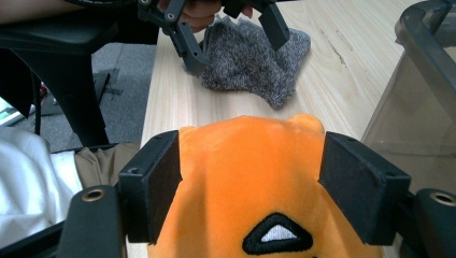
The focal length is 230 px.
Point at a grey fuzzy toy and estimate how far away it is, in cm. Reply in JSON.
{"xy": [248, 68], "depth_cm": 27.0}
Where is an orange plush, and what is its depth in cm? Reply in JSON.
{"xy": [254, 208], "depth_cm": 9.7}
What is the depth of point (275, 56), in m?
0.29
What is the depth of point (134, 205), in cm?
6.6
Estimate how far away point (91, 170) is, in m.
0.30
